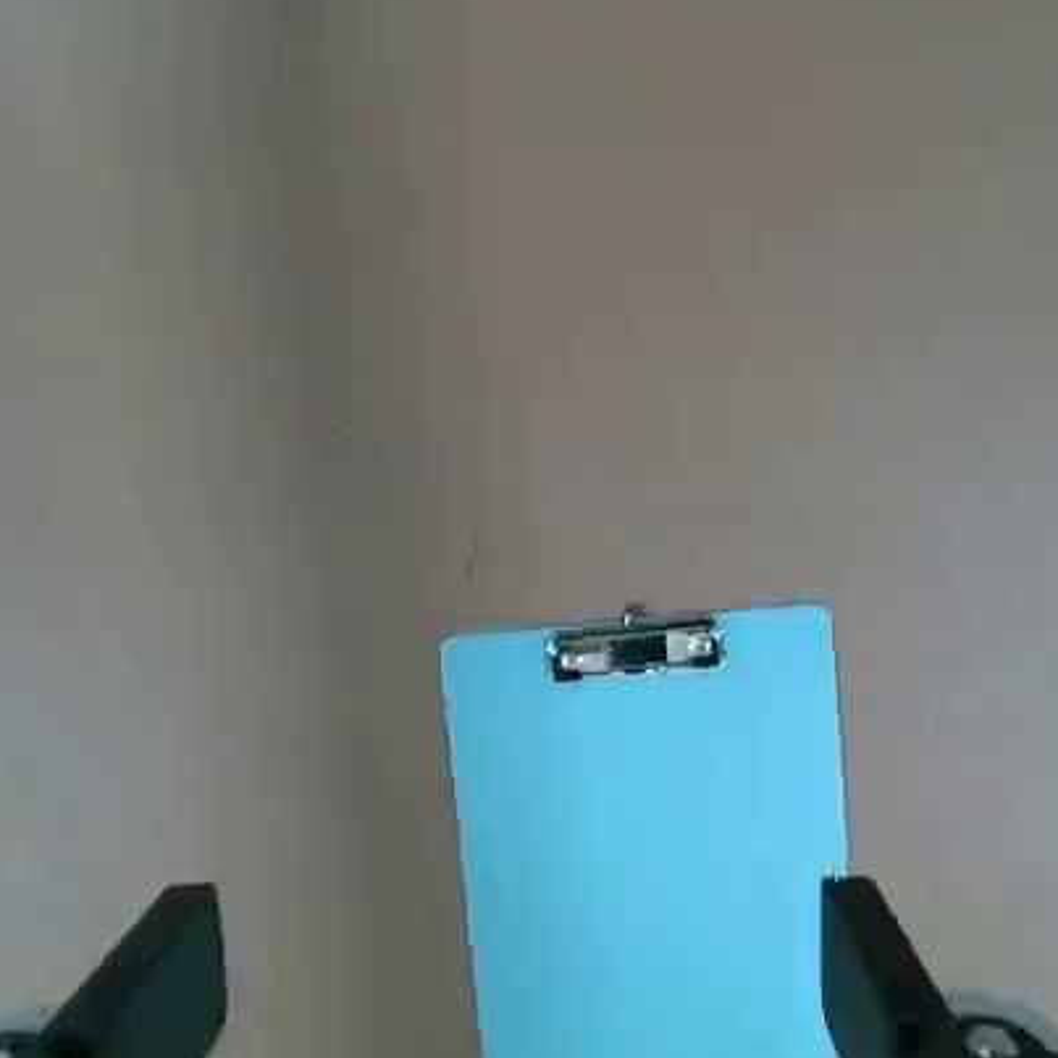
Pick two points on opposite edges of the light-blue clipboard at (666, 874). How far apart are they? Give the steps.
True size ≈ 21.9 cm
Endpoints: (467, 891), (846, 860)
Apparent size = sqrt((846 - 467)^2 + (891 - 860)^2) = 380 px
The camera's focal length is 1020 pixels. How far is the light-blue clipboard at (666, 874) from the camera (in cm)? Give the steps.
Depth = focal length * true size / apparent size = 1020 * 21.9 / 380 = 58.8 cm
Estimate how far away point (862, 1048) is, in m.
0.12
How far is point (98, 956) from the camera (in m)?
0.58
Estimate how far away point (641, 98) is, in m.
0.56
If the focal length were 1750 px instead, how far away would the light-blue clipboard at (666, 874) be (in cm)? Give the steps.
Depth = focal length * true size / apparent size = 1750 * 21.9 / 380 = 100.9 cm
